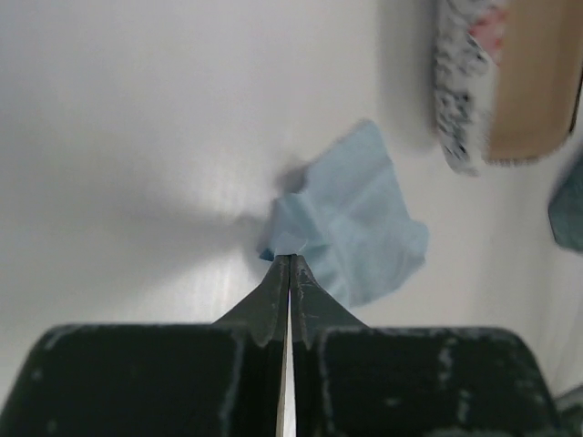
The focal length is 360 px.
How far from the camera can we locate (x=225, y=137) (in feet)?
0.48

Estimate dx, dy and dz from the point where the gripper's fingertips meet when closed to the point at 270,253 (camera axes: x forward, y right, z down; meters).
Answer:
(0.021, -0.010, -0.002)

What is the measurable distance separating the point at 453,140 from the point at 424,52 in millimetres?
52

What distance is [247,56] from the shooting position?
144 millimetres

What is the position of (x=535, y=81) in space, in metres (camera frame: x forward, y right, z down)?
(0.180, 0.123, -0.072)

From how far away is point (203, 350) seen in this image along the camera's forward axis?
0.03 meters

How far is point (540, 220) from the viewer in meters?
0.33

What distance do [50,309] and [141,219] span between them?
4.4 cm

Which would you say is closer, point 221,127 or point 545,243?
point 221,127

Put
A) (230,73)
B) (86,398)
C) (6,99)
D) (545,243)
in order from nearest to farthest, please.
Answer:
(86,398)
(6,99)
(230,73)
(545,243)

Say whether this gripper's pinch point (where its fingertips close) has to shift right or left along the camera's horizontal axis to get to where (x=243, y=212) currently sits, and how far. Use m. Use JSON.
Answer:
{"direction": "left", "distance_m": 0.021}

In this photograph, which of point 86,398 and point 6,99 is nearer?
point 86,398

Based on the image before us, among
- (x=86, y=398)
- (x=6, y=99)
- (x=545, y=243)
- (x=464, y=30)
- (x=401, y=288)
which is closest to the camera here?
(x=86, y=398)

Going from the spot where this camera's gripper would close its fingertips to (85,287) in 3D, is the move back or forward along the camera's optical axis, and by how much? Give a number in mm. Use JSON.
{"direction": "back", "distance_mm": 18}

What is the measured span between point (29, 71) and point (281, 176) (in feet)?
0.32

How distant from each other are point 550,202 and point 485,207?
111 millimetres

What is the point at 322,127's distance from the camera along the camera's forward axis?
0.17 metres

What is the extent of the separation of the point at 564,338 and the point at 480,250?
0.27 meters

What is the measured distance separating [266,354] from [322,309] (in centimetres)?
4.7

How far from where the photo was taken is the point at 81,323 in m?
0.13

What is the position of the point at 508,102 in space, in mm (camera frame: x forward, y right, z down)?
(182, 110, -61)

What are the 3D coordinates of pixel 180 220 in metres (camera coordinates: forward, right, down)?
(0.145, -0.046, 0.000)

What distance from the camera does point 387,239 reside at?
0.21 metres

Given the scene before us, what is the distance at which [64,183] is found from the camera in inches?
4.73

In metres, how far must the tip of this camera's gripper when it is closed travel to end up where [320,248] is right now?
0.04

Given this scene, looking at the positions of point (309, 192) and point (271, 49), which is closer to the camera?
point (271, 49)

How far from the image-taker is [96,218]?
12.8 cm
